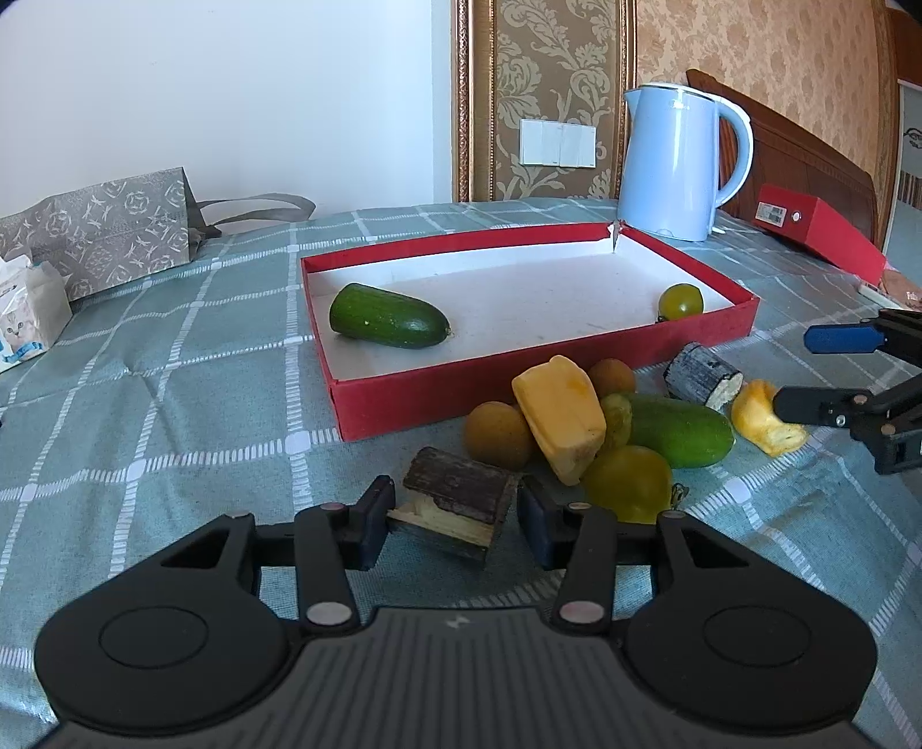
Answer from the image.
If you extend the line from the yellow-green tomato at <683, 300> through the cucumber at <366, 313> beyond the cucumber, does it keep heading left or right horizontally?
left
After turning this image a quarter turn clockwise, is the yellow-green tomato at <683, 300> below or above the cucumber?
below
